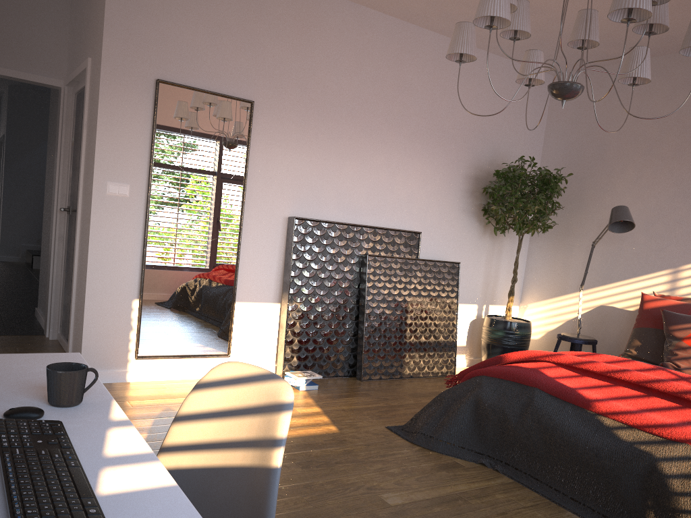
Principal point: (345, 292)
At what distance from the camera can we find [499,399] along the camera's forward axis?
3.27 meters

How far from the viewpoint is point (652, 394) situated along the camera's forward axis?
9.68ft

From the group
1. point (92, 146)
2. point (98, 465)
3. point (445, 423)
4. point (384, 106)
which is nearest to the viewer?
point (98, 465)

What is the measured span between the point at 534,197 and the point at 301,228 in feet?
6.93

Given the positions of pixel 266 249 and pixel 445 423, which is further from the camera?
pixel 266 249

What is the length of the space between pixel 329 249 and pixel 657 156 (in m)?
2.85

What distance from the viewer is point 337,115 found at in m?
4.63

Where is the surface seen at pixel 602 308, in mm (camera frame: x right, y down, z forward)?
(2296, 149, 5329)

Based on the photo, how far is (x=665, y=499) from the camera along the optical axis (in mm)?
2479

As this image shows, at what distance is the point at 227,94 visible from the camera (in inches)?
163

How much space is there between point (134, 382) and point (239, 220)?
4.38 feet

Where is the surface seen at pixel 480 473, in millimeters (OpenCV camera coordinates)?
(711, 956, 3138)

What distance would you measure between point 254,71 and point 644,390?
10.5 feet

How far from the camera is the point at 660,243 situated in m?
4.92

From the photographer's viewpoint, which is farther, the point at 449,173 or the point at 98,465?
the point at 449,173

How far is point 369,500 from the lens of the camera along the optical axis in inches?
106

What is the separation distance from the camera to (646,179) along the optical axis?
16.5ft

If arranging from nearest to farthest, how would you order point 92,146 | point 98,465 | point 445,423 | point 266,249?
point 98,465 < point 445,423 < point 92,146 < point 266,249

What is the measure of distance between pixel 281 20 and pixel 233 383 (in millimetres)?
3662

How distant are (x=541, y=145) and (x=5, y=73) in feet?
15.6

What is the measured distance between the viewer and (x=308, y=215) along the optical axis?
4.63 m

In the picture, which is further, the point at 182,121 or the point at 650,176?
the point at 650,176

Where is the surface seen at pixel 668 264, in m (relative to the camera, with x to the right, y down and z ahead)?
(2.63, -0.22, 4.86)
